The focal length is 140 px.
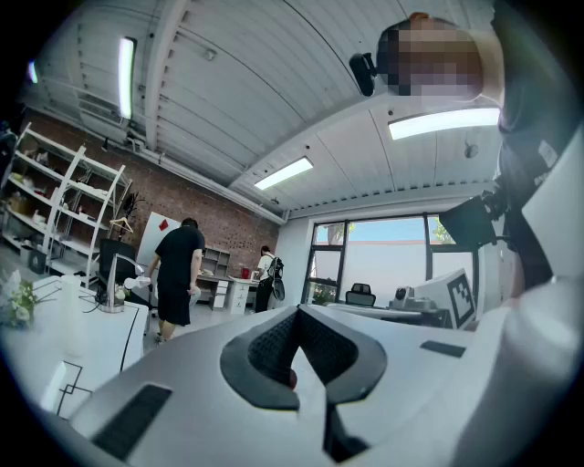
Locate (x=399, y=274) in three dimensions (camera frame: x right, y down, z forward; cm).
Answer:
(197.2, 71.9, 219.0)

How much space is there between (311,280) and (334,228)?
55.50 inches

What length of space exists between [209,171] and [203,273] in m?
2.251

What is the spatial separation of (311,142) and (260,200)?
2.390 metres

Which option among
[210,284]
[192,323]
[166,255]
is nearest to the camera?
[166,255]

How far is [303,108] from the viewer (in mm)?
1230

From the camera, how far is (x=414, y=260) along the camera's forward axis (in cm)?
207.3

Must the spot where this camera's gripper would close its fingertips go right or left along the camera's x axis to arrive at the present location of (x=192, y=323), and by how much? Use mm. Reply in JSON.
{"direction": "left", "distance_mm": 1555}

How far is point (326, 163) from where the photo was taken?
2.020 m

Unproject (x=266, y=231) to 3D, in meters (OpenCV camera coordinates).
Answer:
(-0.807, -0.141, 3.946)

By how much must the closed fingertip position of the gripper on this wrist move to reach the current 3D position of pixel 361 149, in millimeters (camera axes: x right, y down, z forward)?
(902, -1238, 1471)

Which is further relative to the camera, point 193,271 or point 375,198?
point 375,198

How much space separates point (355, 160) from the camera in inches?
71.03

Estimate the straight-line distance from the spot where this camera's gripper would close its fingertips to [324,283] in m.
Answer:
3.215

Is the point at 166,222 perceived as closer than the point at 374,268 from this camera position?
Yes

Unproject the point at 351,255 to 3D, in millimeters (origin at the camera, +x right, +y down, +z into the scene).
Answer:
(1247, 433, 2870)

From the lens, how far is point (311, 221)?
3.632 m

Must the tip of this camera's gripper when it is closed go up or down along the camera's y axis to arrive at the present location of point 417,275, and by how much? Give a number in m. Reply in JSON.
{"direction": "down", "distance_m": 0.675}

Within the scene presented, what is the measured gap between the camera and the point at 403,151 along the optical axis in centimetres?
138.3

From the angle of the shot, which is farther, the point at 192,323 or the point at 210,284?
the point at 210,284

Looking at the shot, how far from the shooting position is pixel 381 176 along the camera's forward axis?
77.00 inches

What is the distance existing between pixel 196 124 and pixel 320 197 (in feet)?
8.957

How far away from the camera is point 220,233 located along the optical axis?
2.969m

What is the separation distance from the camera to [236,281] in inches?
105.58

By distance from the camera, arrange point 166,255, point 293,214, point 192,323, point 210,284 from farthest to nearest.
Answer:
point 293,214 > point 210,284 > point 192,323 > point 166,255

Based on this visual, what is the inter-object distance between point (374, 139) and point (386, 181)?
2.943 ft

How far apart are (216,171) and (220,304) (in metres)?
2.872
